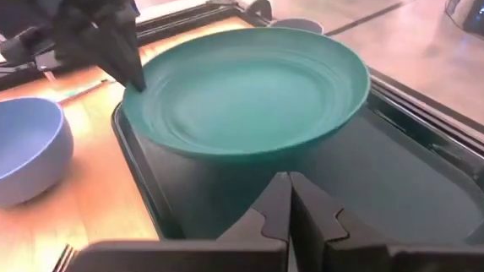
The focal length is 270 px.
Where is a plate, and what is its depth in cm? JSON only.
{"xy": [247, 87], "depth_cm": 33.7}
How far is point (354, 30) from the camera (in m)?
2.64
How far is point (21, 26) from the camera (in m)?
0.25
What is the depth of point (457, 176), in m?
0.32
